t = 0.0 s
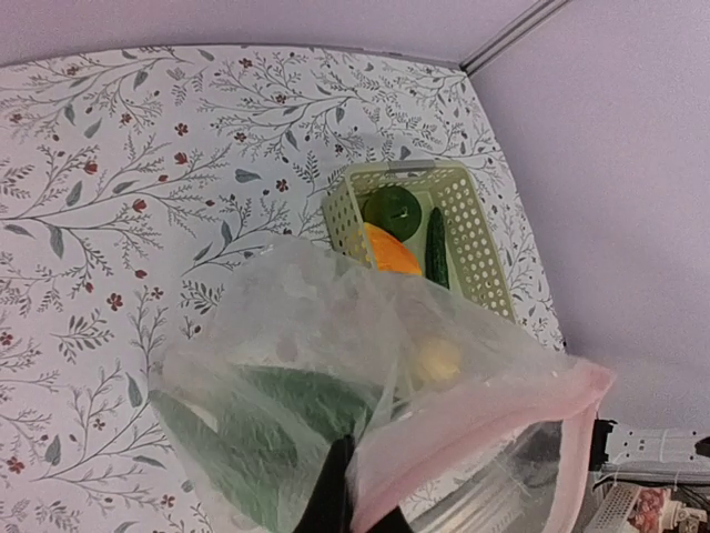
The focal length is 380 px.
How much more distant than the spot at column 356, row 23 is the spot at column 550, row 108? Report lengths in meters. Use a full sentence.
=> The offset in depth of the spot at column 550, row 108 relative to the spot at column 356, row 23 is 0.123 m.
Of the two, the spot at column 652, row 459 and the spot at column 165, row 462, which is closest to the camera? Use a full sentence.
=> Of the spot at column 652, row 459 and the spot at column 165, row 462, the lower depth value goes to the spot at column 165, row 462.
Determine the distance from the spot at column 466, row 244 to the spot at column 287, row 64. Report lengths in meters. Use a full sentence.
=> Measured in 3D, the distance from the spot at column 466, row 244 to the spot at column 287, row 64 is 0.372 m.
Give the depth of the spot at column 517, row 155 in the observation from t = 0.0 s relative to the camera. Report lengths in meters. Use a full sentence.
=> The camera is separated from the spot at column 517, row 155 in the observation from t = 0.0 s by 0.747 m.
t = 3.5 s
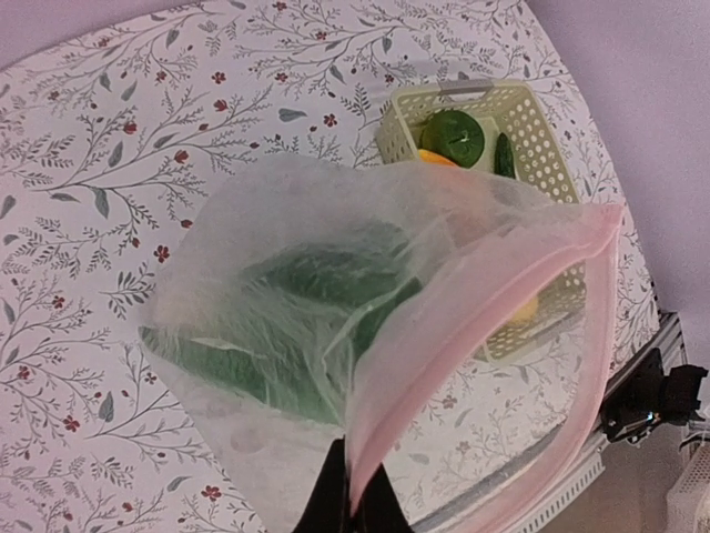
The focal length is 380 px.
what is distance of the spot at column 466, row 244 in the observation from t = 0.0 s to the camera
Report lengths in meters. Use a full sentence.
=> Measured from the camera, the spot at column 466, row 244 in the observation from t = 0.0 s is 0.532 m away.
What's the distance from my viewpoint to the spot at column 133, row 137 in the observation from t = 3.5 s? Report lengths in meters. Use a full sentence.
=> The z-distance from the camera to the spot at column 133, row 137 in the observation from t = 3.5 s is 0.351 m.
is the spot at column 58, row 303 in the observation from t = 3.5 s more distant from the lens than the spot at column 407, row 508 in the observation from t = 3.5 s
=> no
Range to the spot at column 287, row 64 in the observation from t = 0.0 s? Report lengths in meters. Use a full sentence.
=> Measured from the camera, the spot at column 287, row 64 in the observation from t = 0.0 s is 0.497 m away.
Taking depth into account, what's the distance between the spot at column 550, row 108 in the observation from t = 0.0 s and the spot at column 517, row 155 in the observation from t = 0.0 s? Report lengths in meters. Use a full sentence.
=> The straight-line distance between the spot at column 550, row 108 in the observation from t = 0.0 s and the spot at column 517, row 155 in the observation from t = 0.0 s is 0.129 m.
